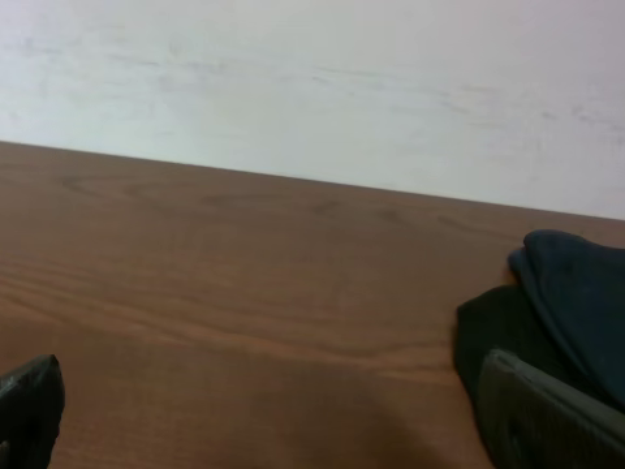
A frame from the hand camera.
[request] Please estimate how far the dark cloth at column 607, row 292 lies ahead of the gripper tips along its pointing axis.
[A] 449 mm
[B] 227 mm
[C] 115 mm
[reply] [B] 227 mm
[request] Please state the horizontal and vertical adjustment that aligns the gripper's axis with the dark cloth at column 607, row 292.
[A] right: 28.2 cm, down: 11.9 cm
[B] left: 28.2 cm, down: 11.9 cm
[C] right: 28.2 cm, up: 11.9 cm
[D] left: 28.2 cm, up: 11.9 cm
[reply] [A] right: 28.2 cm, down: 11.9 cm
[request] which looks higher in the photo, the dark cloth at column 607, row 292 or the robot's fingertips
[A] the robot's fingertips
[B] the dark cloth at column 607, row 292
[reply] [B] the dark cloth at column 607, row 292
